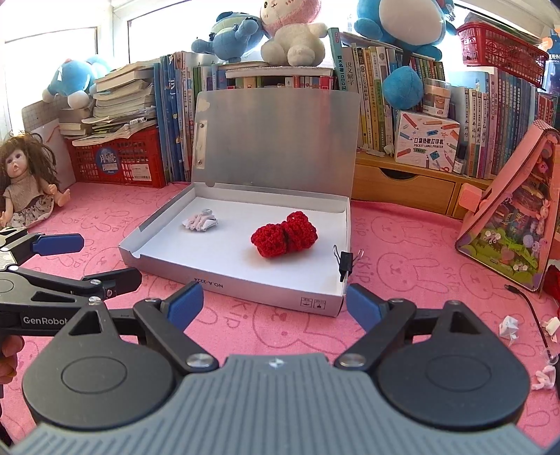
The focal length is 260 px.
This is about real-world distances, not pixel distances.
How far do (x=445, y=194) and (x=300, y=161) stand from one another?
284 mm

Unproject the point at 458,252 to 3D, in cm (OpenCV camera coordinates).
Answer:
(29.7, 4.9, 35.0)

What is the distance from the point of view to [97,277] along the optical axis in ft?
0.454

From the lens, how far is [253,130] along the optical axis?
0.456 m

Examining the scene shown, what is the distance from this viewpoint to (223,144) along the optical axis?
18.74 inches

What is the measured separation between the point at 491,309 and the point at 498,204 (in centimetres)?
14.8

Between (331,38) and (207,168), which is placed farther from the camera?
(207,168)

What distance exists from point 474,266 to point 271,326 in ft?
1.061

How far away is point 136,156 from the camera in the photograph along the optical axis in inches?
20.90

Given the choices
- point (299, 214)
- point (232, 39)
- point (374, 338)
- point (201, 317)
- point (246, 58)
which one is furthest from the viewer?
point (246, 58)

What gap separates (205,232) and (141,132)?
0.286m

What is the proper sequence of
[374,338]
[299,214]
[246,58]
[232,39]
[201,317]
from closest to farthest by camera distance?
[374,338] < [201,317] < [299,214] < [232,39] < [246,58]

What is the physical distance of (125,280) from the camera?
16.5 cm

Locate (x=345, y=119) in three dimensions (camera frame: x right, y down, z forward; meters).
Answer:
(0.114, -0.174, 0.403)

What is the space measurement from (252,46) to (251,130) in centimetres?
21.2

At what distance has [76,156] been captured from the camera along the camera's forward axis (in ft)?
1.924

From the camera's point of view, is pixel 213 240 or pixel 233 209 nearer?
pixel 213 240

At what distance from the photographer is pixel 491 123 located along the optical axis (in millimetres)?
340

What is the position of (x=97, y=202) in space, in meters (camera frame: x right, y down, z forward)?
(-0.416, -0.046, 0.497)

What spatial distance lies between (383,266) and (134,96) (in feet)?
1.894

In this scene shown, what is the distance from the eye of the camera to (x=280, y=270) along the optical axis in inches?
12.80

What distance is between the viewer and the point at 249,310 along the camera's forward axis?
275mm

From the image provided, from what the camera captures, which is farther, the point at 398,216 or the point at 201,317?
the point at 398,216
